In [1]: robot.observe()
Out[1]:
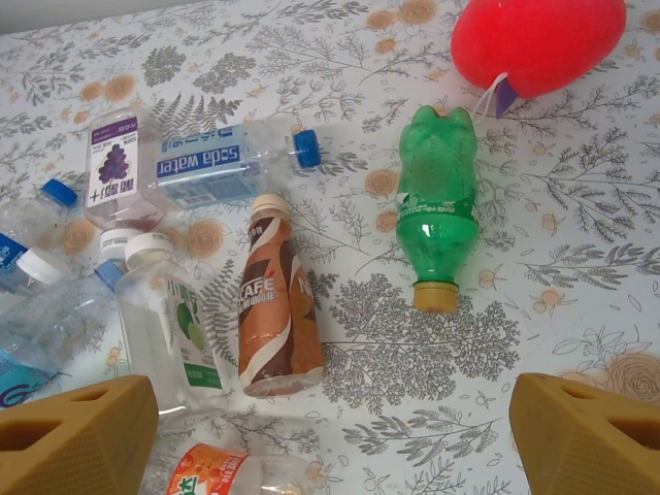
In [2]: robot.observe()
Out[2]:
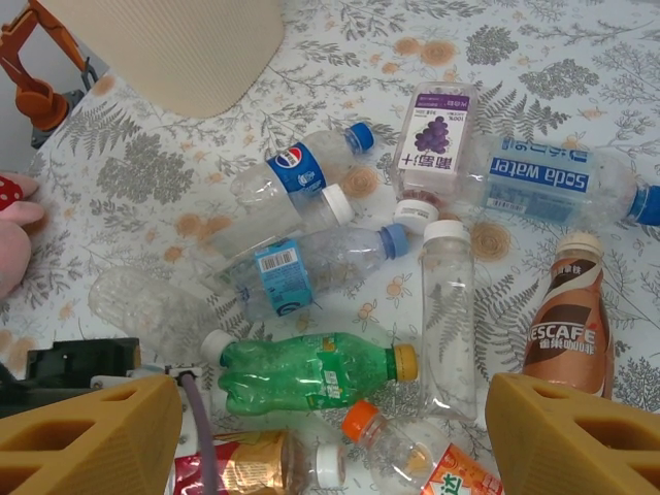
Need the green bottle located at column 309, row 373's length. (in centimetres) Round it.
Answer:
I'd say 16 cm.
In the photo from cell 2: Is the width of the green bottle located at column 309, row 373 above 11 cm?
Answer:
Nope
